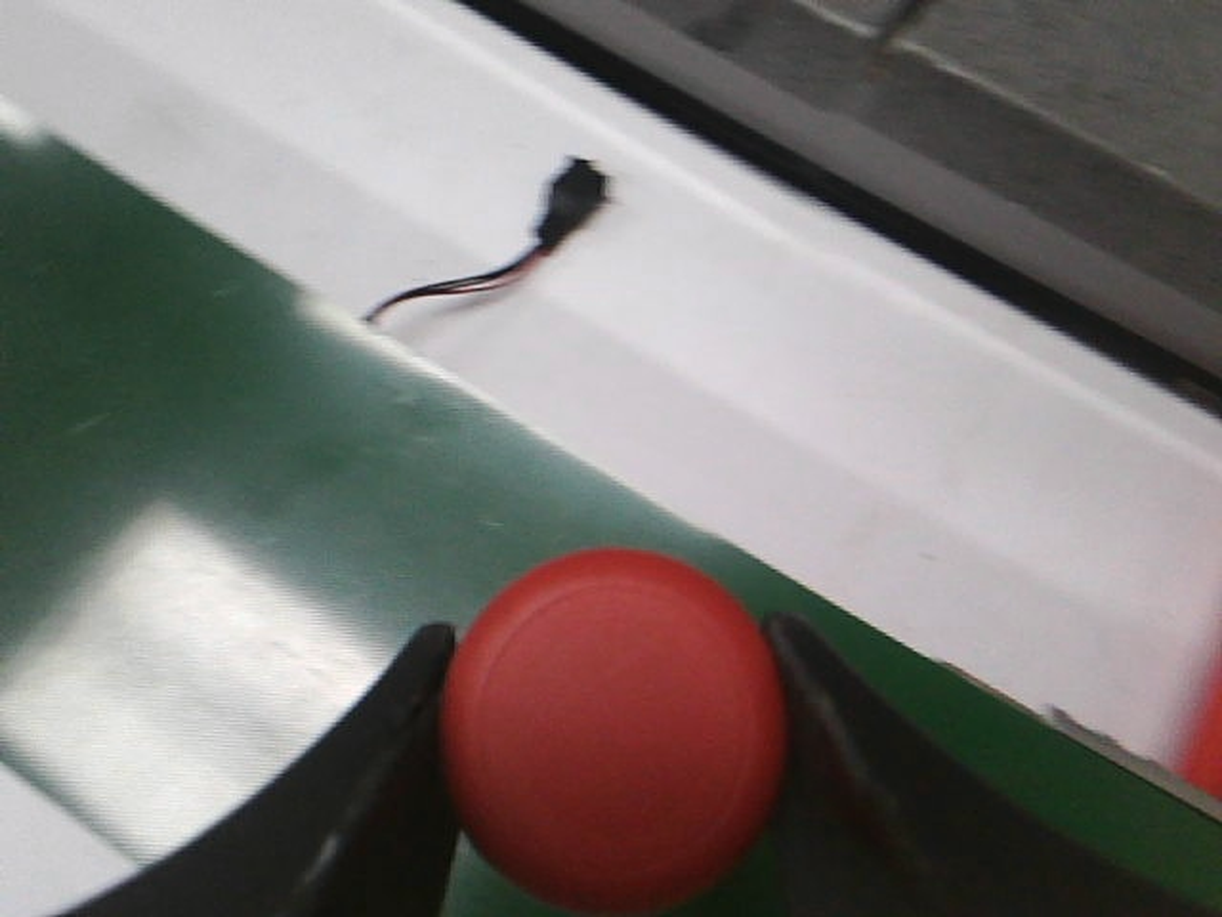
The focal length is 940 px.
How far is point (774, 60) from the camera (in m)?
0.346
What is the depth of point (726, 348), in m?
0.374
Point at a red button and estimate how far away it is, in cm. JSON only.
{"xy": [613, 707], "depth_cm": 9.2}
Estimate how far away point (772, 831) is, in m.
0.104
